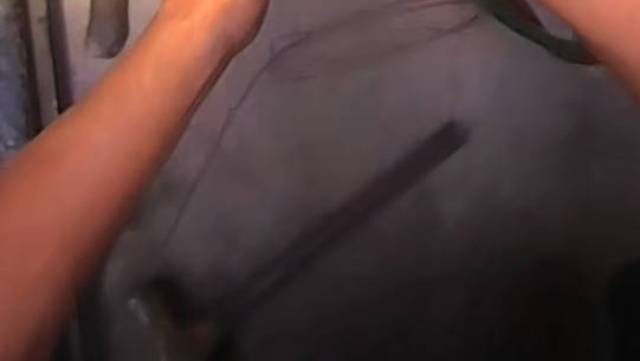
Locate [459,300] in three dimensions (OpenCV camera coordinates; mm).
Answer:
(133, 114, 783)

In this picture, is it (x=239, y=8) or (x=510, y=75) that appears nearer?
(x=239, y=8)

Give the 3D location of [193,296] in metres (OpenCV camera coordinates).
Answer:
(-0.118, 0.108, 0.747)

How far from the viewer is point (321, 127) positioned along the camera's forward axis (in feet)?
2.55

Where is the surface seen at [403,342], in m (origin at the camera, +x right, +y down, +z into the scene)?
(0.080, 0.154, 0.776)

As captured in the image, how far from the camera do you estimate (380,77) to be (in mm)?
793

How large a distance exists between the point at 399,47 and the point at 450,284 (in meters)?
0.23

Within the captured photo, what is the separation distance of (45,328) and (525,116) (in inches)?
22.66

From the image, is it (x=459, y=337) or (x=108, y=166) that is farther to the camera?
(x=459, y=337)

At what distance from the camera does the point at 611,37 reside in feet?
1.12

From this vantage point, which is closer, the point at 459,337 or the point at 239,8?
the point at 239,8

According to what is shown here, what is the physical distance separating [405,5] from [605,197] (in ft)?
0.86

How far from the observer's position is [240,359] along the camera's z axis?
0.74 metres

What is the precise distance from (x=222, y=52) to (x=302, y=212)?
0.40 m

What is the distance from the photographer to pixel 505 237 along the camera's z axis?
0.79 meters

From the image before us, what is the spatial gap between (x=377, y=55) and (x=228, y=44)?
42.0cm

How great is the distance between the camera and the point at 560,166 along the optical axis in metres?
0.80

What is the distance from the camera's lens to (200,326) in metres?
0.72

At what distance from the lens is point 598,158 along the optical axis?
79.3 centimetres

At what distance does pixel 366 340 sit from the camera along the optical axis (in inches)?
30.41

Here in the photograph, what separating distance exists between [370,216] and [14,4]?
375mm
